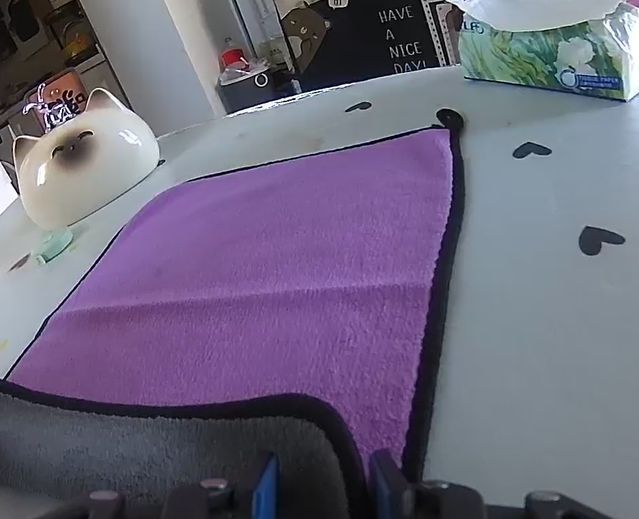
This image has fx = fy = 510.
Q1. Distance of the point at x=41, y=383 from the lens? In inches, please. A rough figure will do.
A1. Around 11 in.

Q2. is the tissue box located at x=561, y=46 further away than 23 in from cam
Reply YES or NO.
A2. NO.

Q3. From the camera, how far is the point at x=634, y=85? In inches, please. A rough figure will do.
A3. Around 14 in.

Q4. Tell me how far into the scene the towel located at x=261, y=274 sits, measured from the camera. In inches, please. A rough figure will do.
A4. Around 11 in.

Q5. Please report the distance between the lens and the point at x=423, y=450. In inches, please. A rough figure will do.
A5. Around 7 in.

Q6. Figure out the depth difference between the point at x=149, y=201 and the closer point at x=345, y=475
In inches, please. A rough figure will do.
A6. Around 13 in.

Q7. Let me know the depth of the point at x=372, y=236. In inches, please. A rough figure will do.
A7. Around 11 in.

